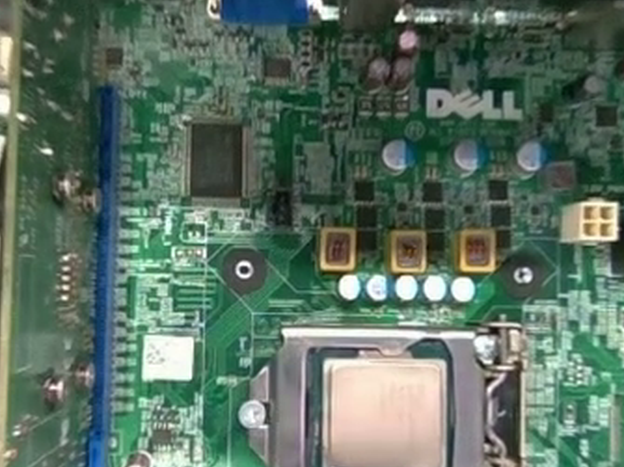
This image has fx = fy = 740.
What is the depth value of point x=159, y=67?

Seen from the camera, point x=159, y=67 lies at a depth of 0.198 m.

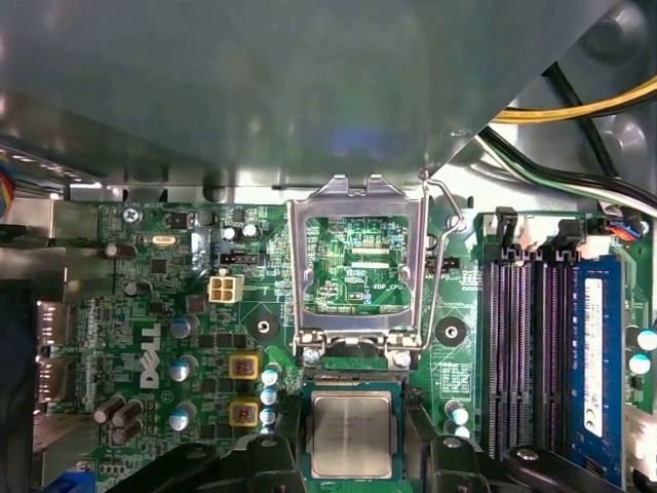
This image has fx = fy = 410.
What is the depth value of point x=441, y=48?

Seen from the camera, point x=441, y=48 lies at a depth of 0.060 m.

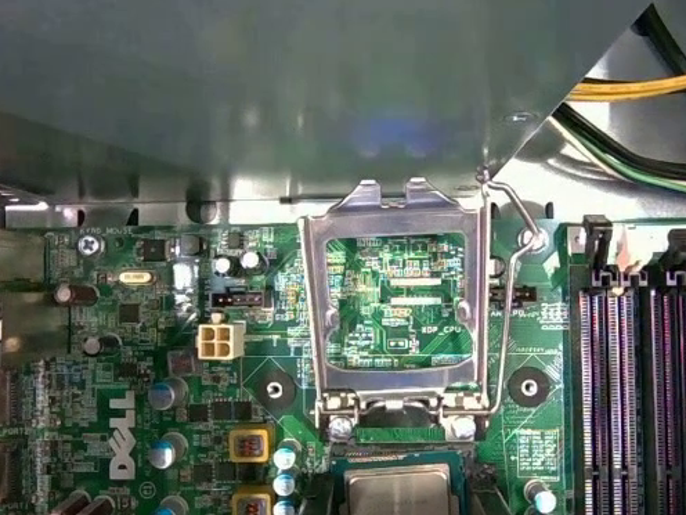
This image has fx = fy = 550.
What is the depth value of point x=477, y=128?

Seen from the camera, point x=477, y=128 lies at a depth of 0.103 m.

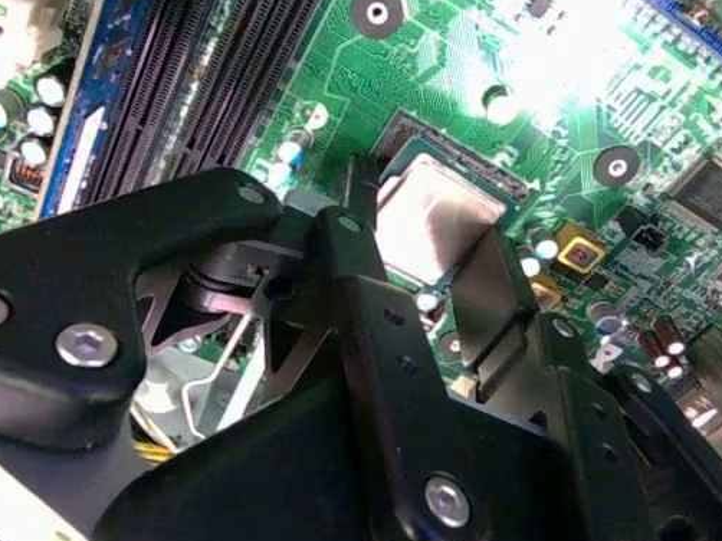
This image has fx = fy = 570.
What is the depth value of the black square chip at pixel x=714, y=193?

Seen from the camera, the black square chip at pixel x=714, y=193 lies at a depth of 0.151 m.

